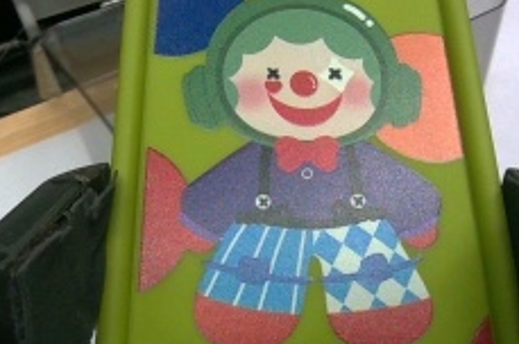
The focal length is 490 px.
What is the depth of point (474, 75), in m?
0.094
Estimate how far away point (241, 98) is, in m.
0.095
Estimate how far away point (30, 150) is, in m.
0.376
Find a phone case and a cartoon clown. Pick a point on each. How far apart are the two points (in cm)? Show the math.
Phone case: pixel (309, 324), depth ~ 8.3 cm
Cartoon clown: pixel (313, 209), depth ~ 8.8 cm
Offset across the image ~ 1.9 cm
Depth offset = 8.8 - 8.3 = 0.5 cm
Total distance = sqrt(offset across the image**2 + depth offset**2) = sqrt(1.9**2 + 0.5**2) = 2.0 cm
